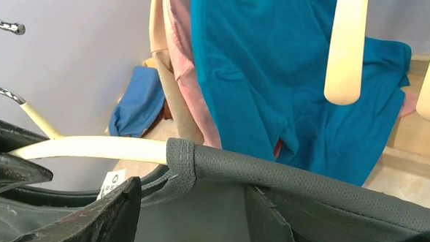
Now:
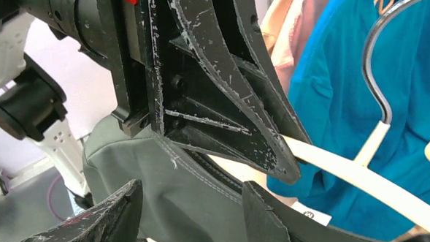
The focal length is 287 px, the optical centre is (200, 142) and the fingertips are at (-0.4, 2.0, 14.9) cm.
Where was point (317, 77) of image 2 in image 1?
[219, 67]
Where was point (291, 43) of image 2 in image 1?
[182, 49]
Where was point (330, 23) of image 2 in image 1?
[202, 17]
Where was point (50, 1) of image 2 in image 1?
out of view
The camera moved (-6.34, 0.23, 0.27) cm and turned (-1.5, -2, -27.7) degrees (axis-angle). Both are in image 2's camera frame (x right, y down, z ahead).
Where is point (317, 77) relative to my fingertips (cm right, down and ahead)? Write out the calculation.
In image 1: (219, 67)
Lens distortion: small
Corrected for the turn = (219, 67) rotated by (1.5, 2, 27.7) degrees = (264, 79)
Parallax in x = 264 - 317 = -53 px
Pixels from centre = 264 - 200 = 64 px
Depth = (focal length * move right - pixels from centre * move ahead) / parallax = (287 * (-6.34) - 64 * 0.27) / (-53) = (-1819.58 - 17.28) / (-53) = -1836.86 / (-53) = 34.7 cm
Right of the camera ≈ 14.3 cm
Down from the camera ≈ -8.0 cm
Offset = (right, down, depth) - fingertips = (14.3, -8.0, 34.7) - (-0.4, 2.0, 14.9) = (14.7, -10.0, 19.8) cm
Would the fingertips close on that exact spot? no
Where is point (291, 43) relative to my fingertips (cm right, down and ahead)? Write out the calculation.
In image 1: (182, 49)
Lens distortion: small
Corrected for the turn = (182, 49) rotated by (1.5, 2, 27.7) degrees = (239, 45)
Parallax in x = 239 - 291 = -52 px
Pixels from centre = 239 - 200 = 39 px
Depth = (focal length * move right - pixels from centre * move ahead) / parallax = (287 * (-6.34) - 39 * 0.27) / (-52) = (-1819.58 - 10.53) / (-52) = -1830.11 / (-52) = 35.2 cm
Right of the camera ≈ 11.2 cm
Down from the camera ≈ -12.3 cm
Offset = (right, down, depth) - fingertips = (11.2, -12.3, 35.2) - (-0.4, 2.0, 14.9) = (11.6, -14.3, 20.3) cm
Would the fingertips close on that exact spot? no
